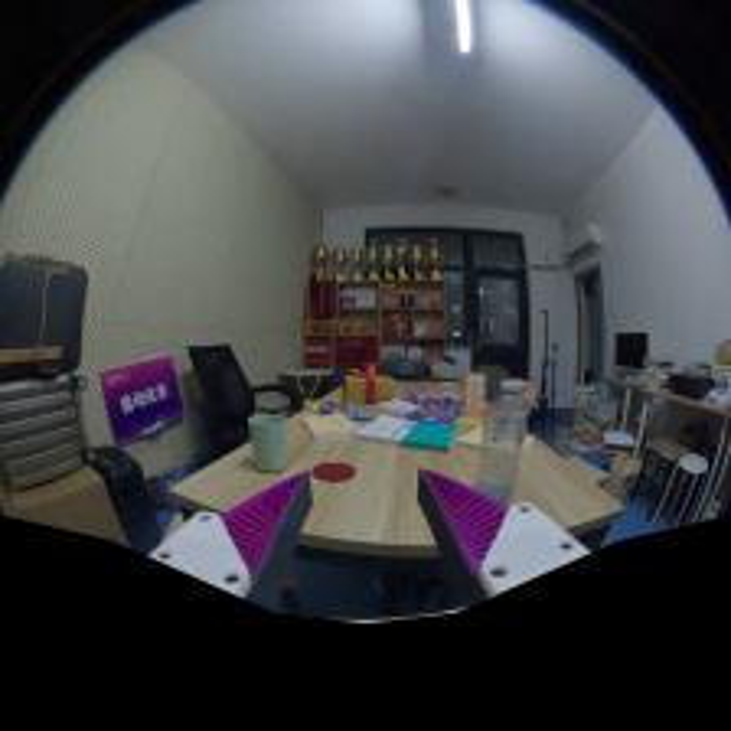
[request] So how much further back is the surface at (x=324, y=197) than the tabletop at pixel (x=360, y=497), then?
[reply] The gap is 2.94 m.
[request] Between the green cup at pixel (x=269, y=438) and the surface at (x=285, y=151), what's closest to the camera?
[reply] The green cup at pixel (x=269, y=438), it seems.
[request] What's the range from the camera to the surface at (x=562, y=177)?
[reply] Looks like 2.16 m.
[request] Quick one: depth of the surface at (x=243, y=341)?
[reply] It's 2.42 m away.
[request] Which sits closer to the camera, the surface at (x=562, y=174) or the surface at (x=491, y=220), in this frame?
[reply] The surface at (x=562, y=174) is nearer.
